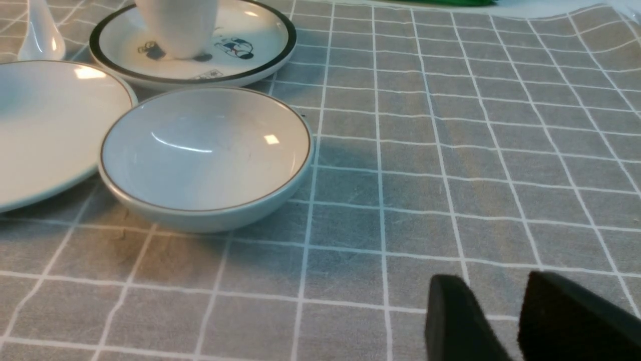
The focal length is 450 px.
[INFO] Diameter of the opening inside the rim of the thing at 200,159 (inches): 4.6
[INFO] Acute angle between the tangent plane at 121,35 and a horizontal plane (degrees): 33
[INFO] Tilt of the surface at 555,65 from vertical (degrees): 90
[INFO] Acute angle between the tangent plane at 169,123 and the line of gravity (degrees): 55
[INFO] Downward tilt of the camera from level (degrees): 43
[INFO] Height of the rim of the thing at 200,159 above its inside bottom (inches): 1.2
